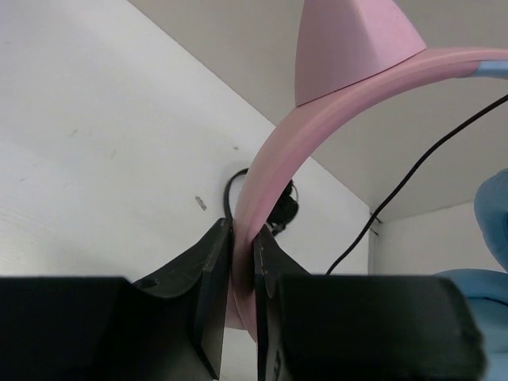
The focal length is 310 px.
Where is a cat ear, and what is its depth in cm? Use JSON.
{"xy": [349, 48], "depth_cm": 10.7}
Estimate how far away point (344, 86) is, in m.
0.11
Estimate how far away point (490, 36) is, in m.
0.51
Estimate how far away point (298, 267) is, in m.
0.09
